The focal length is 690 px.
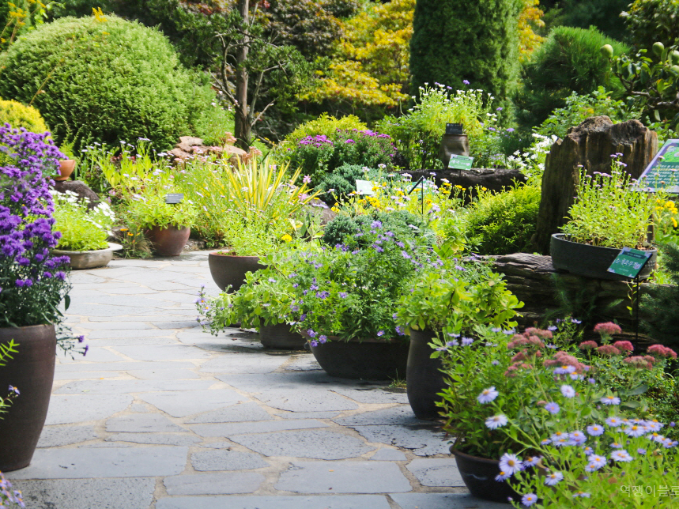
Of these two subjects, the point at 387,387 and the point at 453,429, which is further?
the point at 387,387

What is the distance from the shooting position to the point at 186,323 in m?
5.60

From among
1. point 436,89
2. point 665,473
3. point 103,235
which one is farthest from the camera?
point 436,89

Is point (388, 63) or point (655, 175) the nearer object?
point (655, 175)

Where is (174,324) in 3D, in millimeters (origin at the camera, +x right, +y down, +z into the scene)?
(-1333, 565, 5535)

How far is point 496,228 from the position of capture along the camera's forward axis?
5912 millimetres

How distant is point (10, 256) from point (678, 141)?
12.4 ft

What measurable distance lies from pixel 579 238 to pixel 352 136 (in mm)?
7966

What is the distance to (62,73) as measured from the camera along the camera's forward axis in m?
11.0

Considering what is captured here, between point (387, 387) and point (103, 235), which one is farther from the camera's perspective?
point (103, 235)

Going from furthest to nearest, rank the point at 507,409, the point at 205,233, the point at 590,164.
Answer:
the point at 205,233 > the point at 590,164 > the point at 507,409

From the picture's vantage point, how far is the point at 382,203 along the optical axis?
683cm

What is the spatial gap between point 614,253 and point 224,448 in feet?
7.72

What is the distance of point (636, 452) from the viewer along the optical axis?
5.91 ft

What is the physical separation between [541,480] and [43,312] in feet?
6.15

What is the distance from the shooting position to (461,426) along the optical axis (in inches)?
96.9

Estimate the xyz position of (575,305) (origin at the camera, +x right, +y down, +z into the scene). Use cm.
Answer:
(139, 30, 406)

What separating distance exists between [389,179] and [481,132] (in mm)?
2453

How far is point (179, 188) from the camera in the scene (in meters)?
9.54

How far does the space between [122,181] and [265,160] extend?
2.12m

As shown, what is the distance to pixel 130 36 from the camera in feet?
38.5

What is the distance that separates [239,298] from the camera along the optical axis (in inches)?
190

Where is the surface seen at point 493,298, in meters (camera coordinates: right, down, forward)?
(0.71, 0.20, 3.16)
